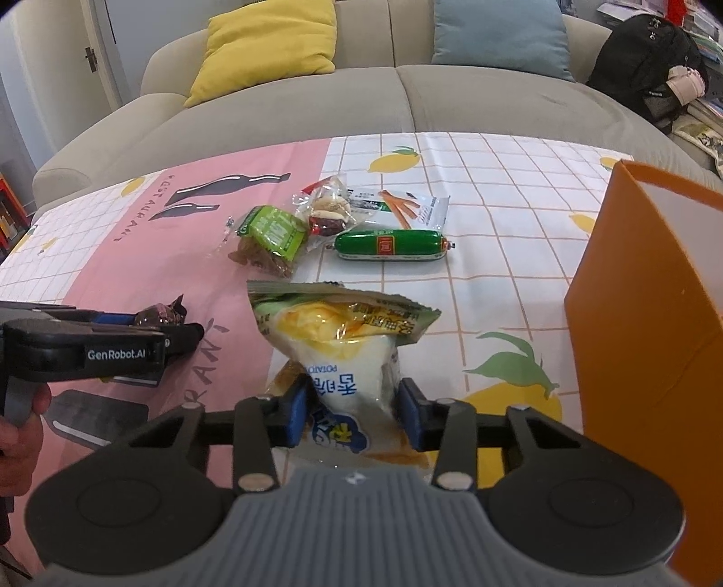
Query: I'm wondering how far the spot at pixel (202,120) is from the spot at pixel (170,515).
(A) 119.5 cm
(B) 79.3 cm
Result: (B) 79.3 cm
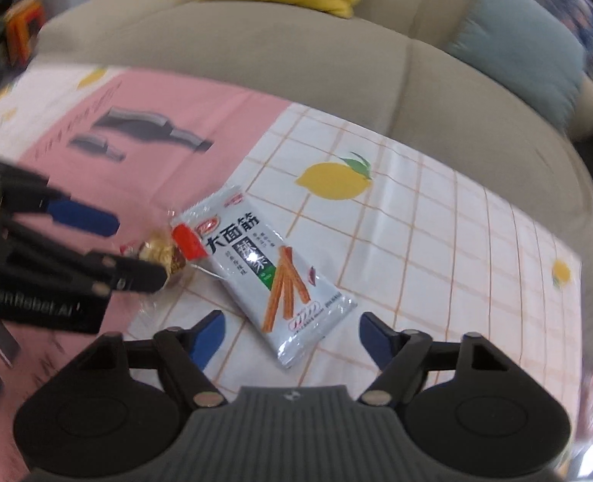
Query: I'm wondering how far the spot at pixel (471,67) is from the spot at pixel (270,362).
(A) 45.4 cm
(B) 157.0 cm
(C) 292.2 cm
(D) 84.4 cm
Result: (D) 84.4 cm
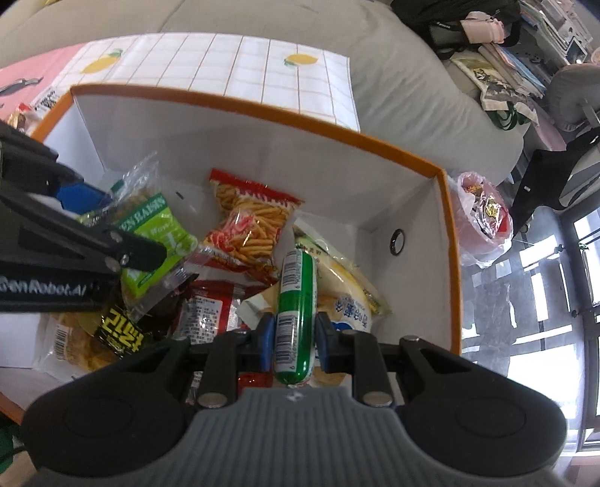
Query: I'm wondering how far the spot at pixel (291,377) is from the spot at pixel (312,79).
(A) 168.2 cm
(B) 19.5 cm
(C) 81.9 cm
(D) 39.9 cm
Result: (D) 39.9 cm
